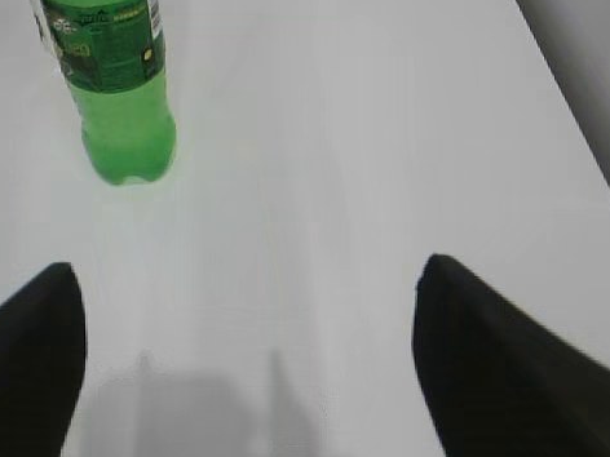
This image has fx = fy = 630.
Q1. How should I move, left or right, to get my gripper in line with the sprite?
a: right
b: left
A1. b

